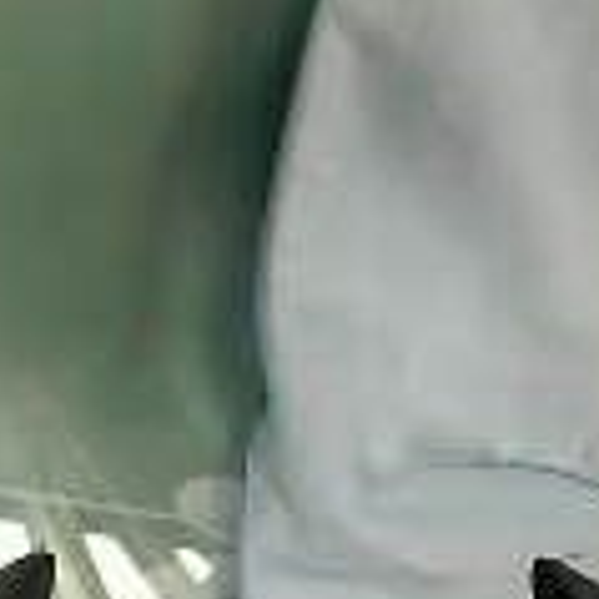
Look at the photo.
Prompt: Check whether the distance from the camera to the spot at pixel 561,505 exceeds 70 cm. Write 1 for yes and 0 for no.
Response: 0

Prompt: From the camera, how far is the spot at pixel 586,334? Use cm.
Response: approximately 28.6 cm

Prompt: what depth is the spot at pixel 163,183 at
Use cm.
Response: approximately 19.2 cm

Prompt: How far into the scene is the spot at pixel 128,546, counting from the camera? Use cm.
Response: approximately 22.6 cm

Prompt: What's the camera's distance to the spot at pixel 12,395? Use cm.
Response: approximately 19.4 cm

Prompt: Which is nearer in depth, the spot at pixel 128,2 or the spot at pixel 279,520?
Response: the spot at pixel 128,2

